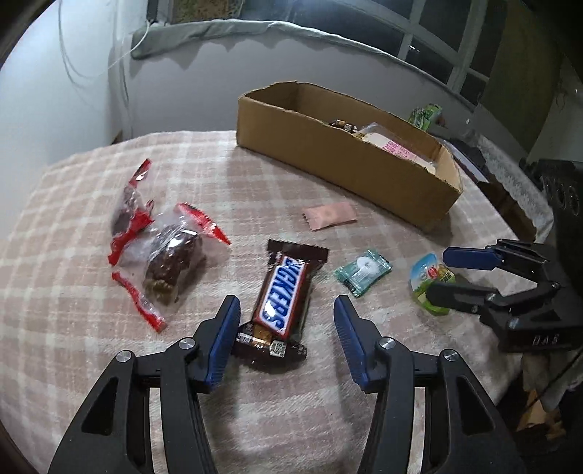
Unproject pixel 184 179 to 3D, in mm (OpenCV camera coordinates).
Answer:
(-101, -62, 199)

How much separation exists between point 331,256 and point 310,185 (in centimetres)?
8.7

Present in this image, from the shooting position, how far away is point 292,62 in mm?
519

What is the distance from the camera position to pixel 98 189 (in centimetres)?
17.3

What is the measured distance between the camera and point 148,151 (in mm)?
222

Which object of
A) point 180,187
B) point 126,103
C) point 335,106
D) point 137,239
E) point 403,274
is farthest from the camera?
point 126,103

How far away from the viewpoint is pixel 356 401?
10.3cm

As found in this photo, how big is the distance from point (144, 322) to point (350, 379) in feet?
0.43

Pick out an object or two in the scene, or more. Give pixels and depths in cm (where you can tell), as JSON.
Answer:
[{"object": "egg pack", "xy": [429, 277]}, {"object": "box", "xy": [327, 160], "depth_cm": 21.1}, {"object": "green mint packet", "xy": [362, 272], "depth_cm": 15.9}, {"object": "pink sachet", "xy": [330, 215], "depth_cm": 19.3}, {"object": "green pack", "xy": [425, 114], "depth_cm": 68.7}]

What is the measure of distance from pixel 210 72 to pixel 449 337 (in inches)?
29.94

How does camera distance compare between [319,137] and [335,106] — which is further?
[335,106]

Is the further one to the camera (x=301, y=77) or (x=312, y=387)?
(x=301, y=77)

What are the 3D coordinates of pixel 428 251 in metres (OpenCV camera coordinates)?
(0.143, 0.009, 0.195)

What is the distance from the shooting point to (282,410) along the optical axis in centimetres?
9.7

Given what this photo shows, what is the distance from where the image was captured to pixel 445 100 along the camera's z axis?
686mm

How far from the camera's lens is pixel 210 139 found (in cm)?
25.3

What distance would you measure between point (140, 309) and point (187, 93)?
667 mm

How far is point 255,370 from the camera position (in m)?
0.11
